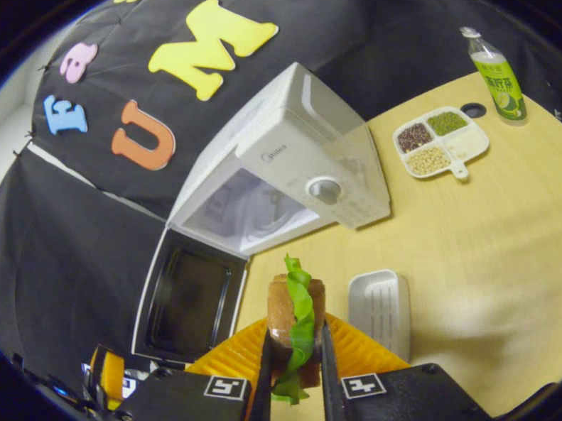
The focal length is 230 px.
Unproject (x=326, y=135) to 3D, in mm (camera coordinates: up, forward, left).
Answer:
(106, 265, -55)

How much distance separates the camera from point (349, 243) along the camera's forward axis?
1.294 ft

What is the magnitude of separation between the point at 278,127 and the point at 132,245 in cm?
105.5

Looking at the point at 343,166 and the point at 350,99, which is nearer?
the point at 343,166

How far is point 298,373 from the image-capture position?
0.297 ft

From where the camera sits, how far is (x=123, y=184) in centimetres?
100.5

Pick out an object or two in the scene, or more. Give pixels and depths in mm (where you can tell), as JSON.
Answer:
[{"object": "sandwich", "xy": [297, 315], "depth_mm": 107}, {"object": "green bottle", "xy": [494, 77]}]

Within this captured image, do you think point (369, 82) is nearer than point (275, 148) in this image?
No

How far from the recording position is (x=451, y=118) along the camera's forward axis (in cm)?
30.5

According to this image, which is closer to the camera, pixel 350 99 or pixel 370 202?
pixel 370 202

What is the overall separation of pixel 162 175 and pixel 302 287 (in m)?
1.025

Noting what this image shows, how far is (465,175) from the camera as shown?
25.5cm

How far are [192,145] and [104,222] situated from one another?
67.5cm

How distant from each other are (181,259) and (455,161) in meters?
0.586

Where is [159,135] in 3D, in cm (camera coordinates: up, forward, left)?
(34.5, 75.6, 47.7)

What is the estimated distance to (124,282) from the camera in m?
0.847

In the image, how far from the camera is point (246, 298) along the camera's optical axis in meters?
0.527

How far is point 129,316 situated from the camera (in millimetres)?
913
